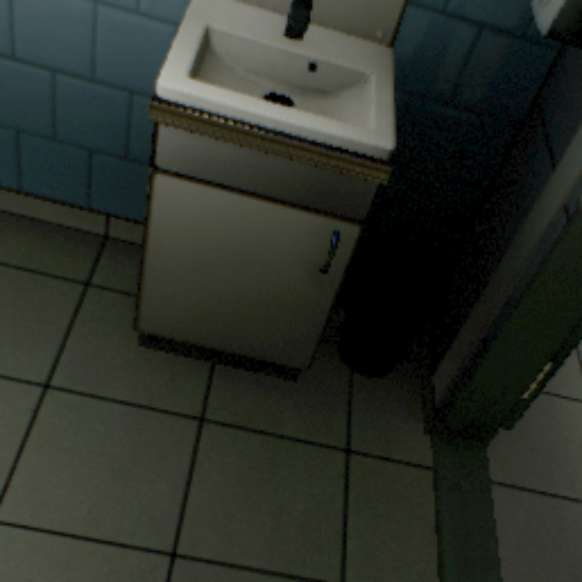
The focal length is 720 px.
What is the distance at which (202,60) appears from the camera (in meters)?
2.06

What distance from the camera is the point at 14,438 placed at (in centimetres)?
213

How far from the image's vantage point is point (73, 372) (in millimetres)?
2365

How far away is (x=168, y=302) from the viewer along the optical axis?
2326 mm

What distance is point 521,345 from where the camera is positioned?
2208 millimetres

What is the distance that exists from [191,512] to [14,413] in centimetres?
63

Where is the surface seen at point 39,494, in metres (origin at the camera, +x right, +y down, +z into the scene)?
(-0.72, 0.59, 2.01)

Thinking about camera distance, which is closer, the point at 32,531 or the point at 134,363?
the point at 32,531

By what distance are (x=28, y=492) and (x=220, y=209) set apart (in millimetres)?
968

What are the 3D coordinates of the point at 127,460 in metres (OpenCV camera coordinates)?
(-0.50, 0.53, 2.16)

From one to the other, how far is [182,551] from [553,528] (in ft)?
4.14

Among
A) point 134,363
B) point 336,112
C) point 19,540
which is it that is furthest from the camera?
point 134,363

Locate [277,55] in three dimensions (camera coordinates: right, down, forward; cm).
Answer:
(-4, -63, 216)

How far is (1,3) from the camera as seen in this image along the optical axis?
239 cm

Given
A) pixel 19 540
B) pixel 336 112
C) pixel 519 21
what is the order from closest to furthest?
pixel 19 540
pixel 336 112
pixel 519 21

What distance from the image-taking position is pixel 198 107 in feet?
6.09

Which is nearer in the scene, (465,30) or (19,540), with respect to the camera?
(19,540)

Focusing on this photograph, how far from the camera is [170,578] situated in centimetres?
191

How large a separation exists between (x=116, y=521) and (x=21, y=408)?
49 cm

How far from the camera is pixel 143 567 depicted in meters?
1.91

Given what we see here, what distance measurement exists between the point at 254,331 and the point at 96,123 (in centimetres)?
91

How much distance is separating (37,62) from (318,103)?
96 cm

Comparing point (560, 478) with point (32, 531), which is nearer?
point (32, 531)
